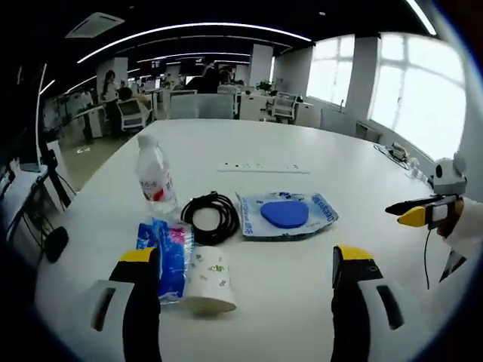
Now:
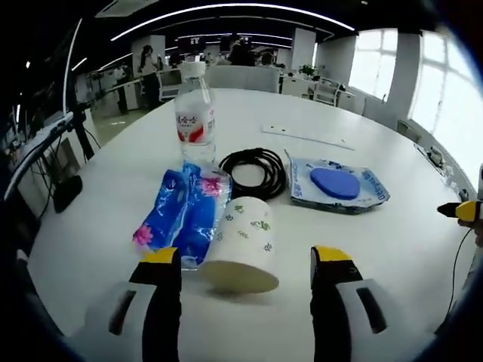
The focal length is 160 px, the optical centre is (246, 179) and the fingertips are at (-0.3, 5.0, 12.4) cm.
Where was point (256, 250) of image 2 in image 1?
[214, 287]
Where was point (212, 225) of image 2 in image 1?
[184, 267]
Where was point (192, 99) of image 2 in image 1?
[152, 168]
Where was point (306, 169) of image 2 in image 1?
[256, 206]
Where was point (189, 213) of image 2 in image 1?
[165, 260]
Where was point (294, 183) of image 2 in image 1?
[245, 223]
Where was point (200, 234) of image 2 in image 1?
[176, 274]
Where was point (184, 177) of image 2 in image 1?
[155, 232]
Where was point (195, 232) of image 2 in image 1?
[172, 274]
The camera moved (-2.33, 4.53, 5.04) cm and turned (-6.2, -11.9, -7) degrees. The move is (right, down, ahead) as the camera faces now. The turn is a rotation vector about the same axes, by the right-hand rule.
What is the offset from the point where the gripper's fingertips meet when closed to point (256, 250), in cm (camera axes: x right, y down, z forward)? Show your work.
Match in image 1: (214, 287)
Lens distortion: too large to triangulate
Depth by eye ≈ 10.4 cm
Right of the camera ≈ 0.7 cm
Down from the camera ≈ 4.9 cm
From the fingertips = (right, down, depth) − fingertips = (0.7, 4.9, 10.4) − (-0.3, 5.0, 12.4) = (1.0, -0.1, -2.0) cm
Between the fingers? yes
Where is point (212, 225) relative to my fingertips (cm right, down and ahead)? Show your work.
Match in image 1: (184, 267)
Lens distortion: too large to triangulate
Depth by eye ≈ 17.6 cm
Right of the camera ≈ -3.9 cm
Down from the camera ≈ 5.3 cm
From the fingertips = (right, down, depth) − fingertips = (-3.9, 5.3, 17.6) − (-0.3, 5.0, 12.4) = (-3.6, 0.3, 5.2) cm
Between the fingers? no
